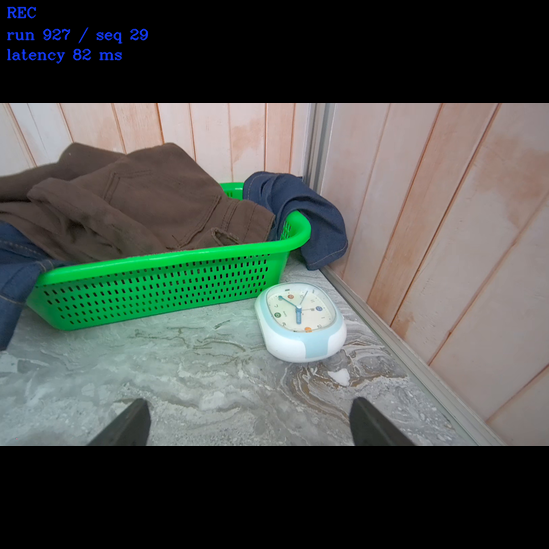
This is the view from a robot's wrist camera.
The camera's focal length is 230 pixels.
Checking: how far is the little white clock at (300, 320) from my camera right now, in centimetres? 25.6cm.
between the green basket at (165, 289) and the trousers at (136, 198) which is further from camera The trousers.
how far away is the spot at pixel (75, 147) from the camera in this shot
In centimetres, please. 28.4cm.
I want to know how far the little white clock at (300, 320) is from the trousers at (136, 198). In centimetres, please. 25.7cm.
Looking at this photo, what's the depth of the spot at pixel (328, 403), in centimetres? 21.5cm.
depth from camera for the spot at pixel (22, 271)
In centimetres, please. 16.7cm.
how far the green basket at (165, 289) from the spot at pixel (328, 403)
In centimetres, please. 20.2cm.
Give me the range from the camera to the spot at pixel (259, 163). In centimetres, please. 45.6cm.
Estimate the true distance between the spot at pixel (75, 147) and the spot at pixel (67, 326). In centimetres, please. 22.7cm.
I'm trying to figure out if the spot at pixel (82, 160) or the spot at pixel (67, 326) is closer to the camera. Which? The spot at pixel (67, 326).
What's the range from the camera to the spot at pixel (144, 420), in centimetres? 8.2cm.
